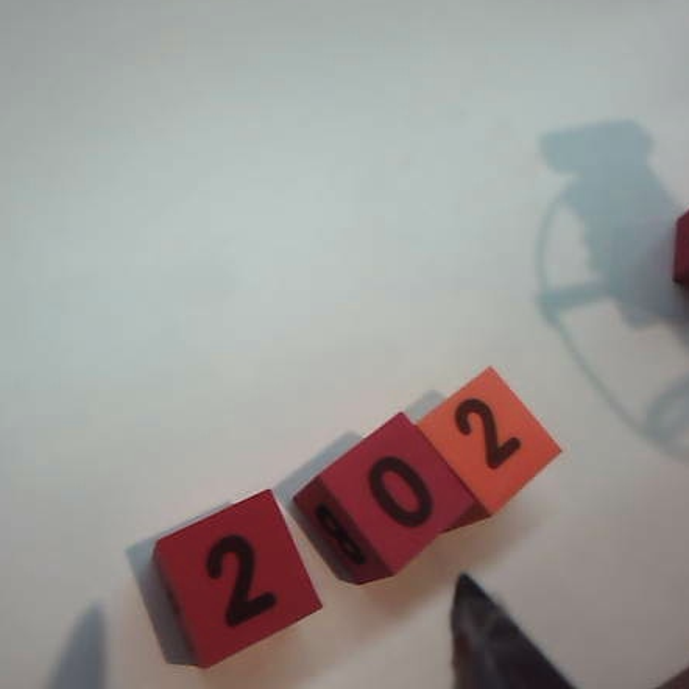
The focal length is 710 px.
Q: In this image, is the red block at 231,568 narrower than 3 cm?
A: no
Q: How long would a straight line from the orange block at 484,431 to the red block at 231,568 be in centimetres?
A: roughly 12.7 cm
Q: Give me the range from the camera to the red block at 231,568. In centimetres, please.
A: roughly 27.7 cm
